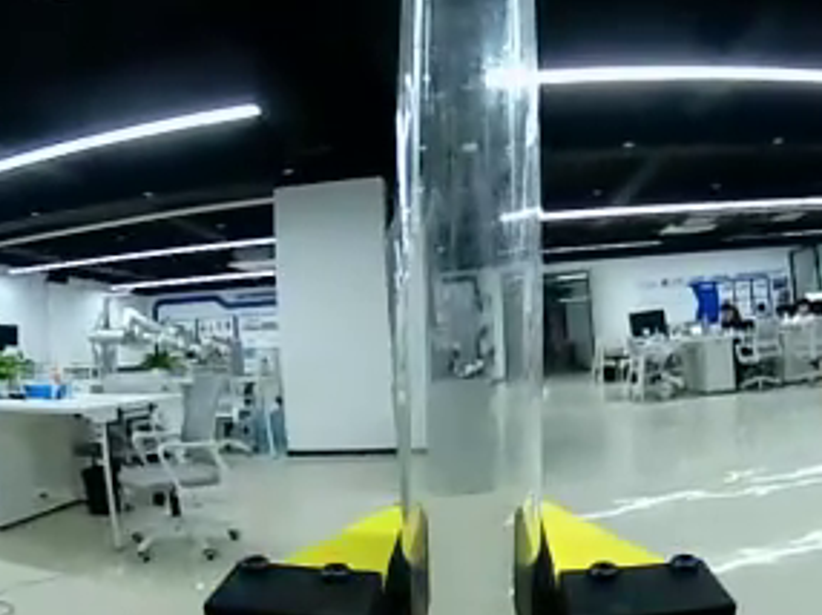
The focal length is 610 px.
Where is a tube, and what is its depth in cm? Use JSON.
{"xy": [464, 239], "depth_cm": 9.8}
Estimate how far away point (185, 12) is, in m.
2.686
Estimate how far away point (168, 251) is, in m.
5.506
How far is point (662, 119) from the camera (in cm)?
465.0
